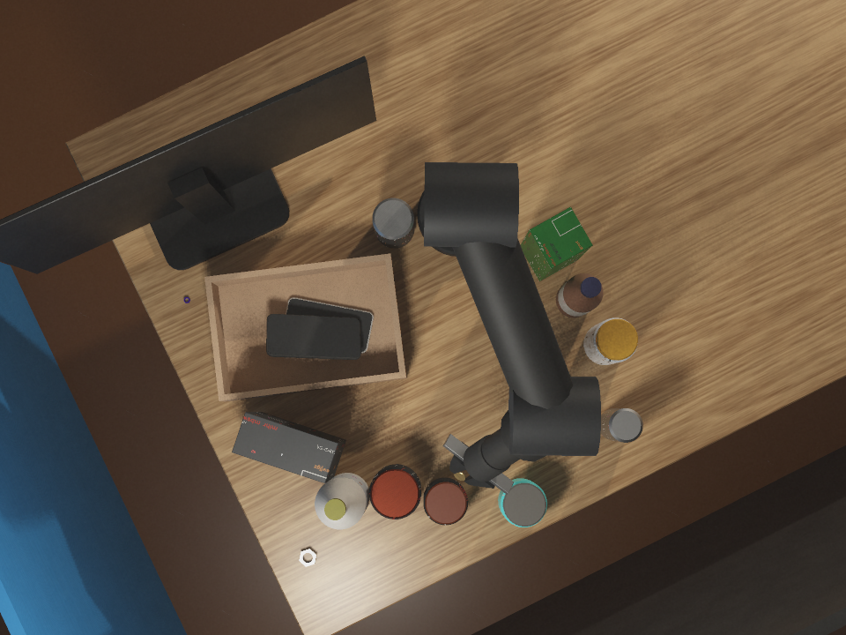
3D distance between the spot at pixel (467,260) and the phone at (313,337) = 0.58 m
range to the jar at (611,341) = 2.04 m
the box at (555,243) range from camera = 2.00 m
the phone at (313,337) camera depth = 2.15 m
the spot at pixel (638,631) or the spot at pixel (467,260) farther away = the spot at pixel (638,631)
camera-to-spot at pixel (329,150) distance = 2.22 m
